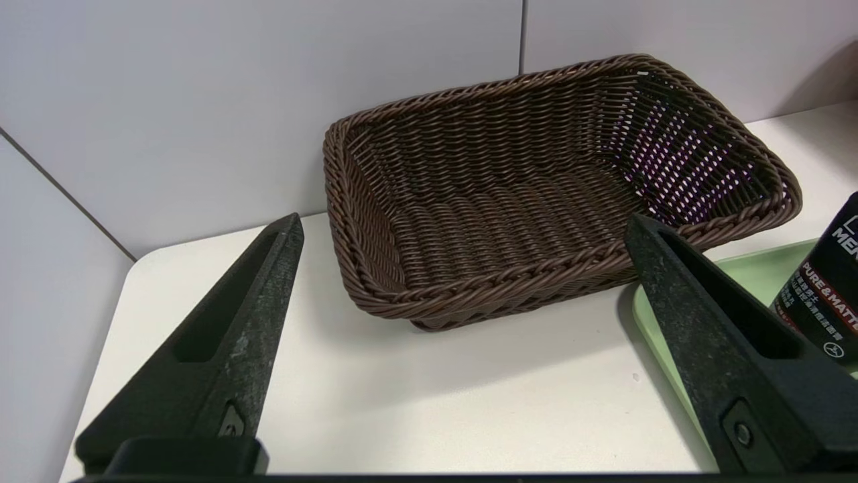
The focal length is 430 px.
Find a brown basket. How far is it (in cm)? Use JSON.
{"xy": [493, 176], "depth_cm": 41.6}
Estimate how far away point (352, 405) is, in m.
0.311
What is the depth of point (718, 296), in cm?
8.9
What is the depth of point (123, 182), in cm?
37.4
